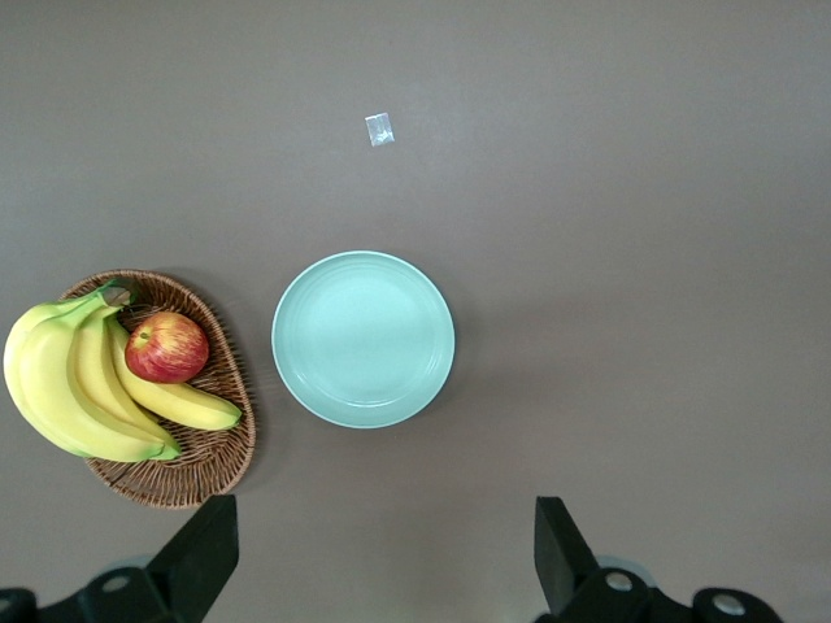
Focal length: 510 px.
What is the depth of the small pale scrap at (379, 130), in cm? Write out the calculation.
Real size ≈ 3.2 cm
Edge pixels: (375, 114), (383, 144)
Size in pixels = √((383 - 375)² + (144 - 114)²) = 31 px
Depth = focal length × real size / size in pixels = 510 × 3.2 / 31 = 52.6 cm
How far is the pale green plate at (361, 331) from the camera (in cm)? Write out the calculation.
Real size ≈ 19.7 cm
Edge pixels: (272, 339), (453, 339)
Size in pixels = 453 - 272 = 181 px
Depth = focal length × real size / size in pixels = 510 × 19.7 / 181 = 55.5 cm
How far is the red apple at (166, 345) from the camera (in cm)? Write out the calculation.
Real size ≈ 7.1 cm
Edge pixels: (166, 312), (166, 382)
Size in pixels = 382 - 312 = 70 px
Depth = focal length × real size / size in pixels = 510 × 7.1 / 70 = 51.7 cm
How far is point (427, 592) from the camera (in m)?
0.632
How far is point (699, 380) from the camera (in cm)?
57.5
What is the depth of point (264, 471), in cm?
60.1
